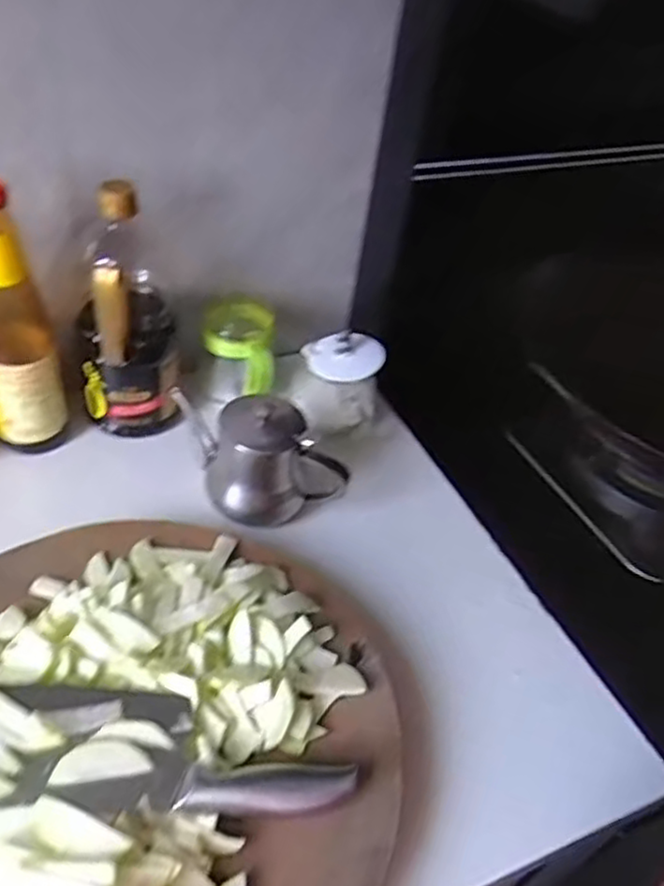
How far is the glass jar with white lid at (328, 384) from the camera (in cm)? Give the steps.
Opposite edges: (334, 333), (334, 434)
True size ≈ 11.1 cm
Apparent size = 434 - 333 = 101 px
Focal length ≈ 710 px
Distance from the camera = focal length * true size / apparent size = 710 * 11.1 / 101 = 78.0 cm
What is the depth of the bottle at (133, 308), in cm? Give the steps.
Opposite edges: (118, 179), (133, 437)
True size ≈ 26.0 cm
Apparent size = sqrt((133 - 118)^2 + (437 - 179)^2) = 258 px
Distance from the camera = focal length * true size / apparent size = 710 * 26.0 / 258 = 71.6 cm
